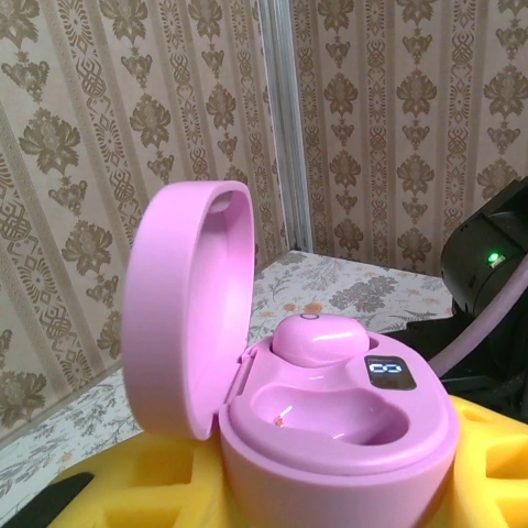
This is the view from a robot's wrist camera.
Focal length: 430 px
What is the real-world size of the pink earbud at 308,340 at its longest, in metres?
Around 0.020 m
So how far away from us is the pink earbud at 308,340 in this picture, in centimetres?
Around 8.6 cm
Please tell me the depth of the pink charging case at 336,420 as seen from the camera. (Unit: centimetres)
Around 7.2 cm
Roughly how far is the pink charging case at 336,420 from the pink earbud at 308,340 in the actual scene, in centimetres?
Around 1.9 cm
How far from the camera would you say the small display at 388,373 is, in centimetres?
Around 8.1 cm
